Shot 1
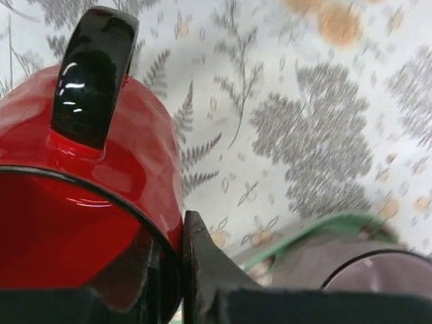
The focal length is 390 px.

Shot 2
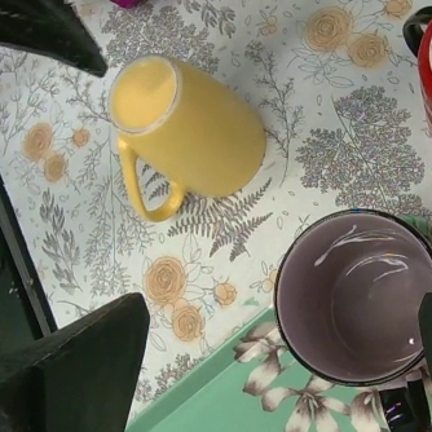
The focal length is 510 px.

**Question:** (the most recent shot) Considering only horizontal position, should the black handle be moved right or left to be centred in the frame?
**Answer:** left

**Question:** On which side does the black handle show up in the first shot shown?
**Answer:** left

